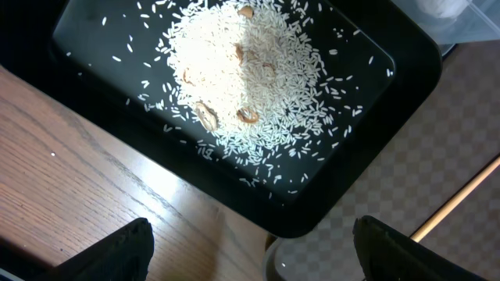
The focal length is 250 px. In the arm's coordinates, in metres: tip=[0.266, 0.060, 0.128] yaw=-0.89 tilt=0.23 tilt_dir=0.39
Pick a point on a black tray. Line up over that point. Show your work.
Black tray: at (89, 92)
Spot straight below the gripper: (241, 142)
Offset right in the picture ≈ -0.125 m
Offset up in the picture ≈ 0.044 m
Picture right, in the arm's axes = (cos(yaw), sin(yaw)) = (cos(-0.89), sin(-0.89)) = (0.629, -0.777)
Picture up, in the arm's axes = (-sin(yaw), cos(yaw)) = (0.777, 0.629)
Move = offset right × picture right + offset up × picture up = -0.125 × (0.629, -0.777) + 0.044 × (0.777, 0.629) = (-0.044, 0.125) m
Target = tip + move = (0.266, 0.060) + (-0.044, 0.125) = (0.222, 0.185) m
Distance to move = √((-0.044)² + 0.125²) = 0.133 m
Lined up already (within 0.02 m)? 0.133 ≥ 0.02, so no
